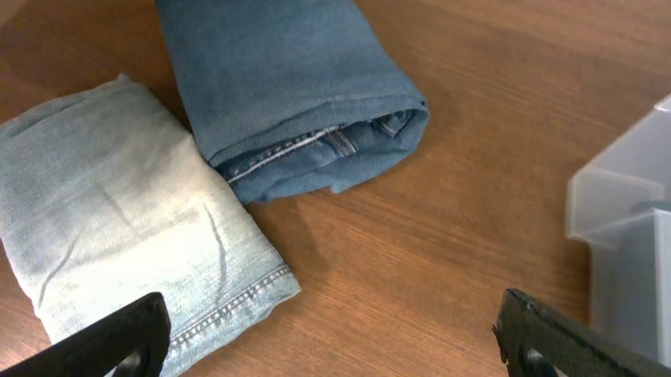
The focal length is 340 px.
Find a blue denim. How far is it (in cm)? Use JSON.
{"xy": [306, 106], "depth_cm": 26.8}
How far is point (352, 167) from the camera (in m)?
0.296
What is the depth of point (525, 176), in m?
0.315
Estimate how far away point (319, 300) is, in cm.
27.8
